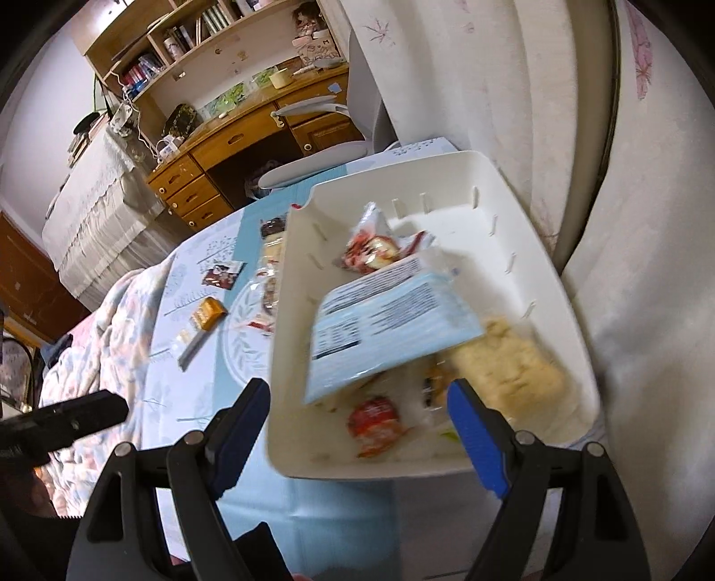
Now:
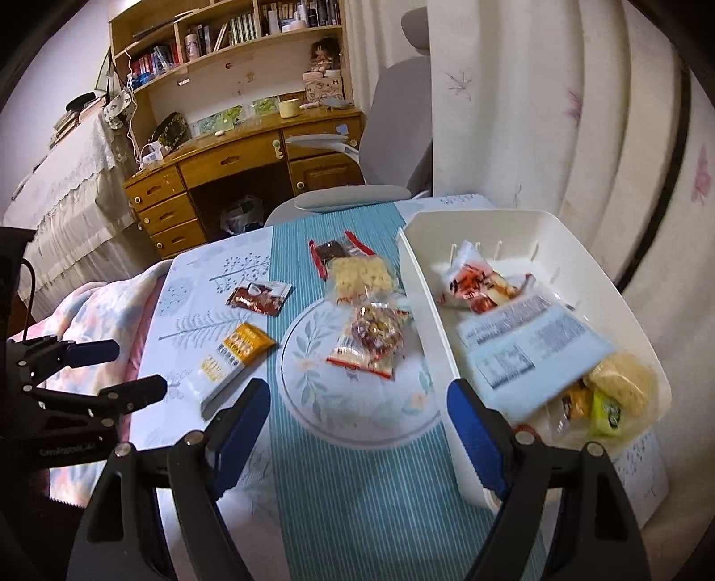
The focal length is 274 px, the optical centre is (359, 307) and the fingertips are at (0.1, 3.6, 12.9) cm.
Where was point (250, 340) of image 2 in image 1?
[207, 312]
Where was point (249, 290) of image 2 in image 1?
[214, 270]
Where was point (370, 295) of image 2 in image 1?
[276, 269]
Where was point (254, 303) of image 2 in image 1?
[217, 281]
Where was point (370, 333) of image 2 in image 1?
[269, 302]
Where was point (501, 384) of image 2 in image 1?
[322, 357]
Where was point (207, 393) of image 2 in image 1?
[181, 352]
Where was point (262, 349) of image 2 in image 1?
[214, 317]
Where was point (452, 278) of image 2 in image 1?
[349, 243]
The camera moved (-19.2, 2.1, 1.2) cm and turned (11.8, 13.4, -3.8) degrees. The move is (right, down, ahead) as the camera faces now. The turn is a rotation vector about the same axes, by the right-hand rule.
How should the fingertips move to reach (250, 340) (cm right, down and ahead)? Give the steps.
Same point in image 1: (207, 312)
Lens distortion: too large to triangulate
Estimated depth ≈ 29.0 cm
Right of the camera ≈ -12.3 cm
Down from the camera ≈ 3.7 cm
From the fingertips = (right, down, depth) - fingertips = (-12.3, 3.7, 29.0) - (0.1, 3.6, 12.9) = (-12.4, 0.1, 16.1) cm
Between the fingers? no
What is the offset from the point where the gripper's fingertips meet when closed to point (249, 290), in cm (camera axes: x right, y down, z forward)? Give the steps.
Same point in image 1: (214, 270)
Lens distortion: too large to triangulate
Estimated depth ≈ 34.7 cm
Right of the camera ≈ -14.7 cm
Down from the camera ≈ -2.4 cm
From the fingertips = (right, down, depth) - fingertips = (-14.7, -2.4, 34.7) - (0.1, 3.6, 12.9) = (-14.8, -6.0, 21.8) cm
Between the fingers? no
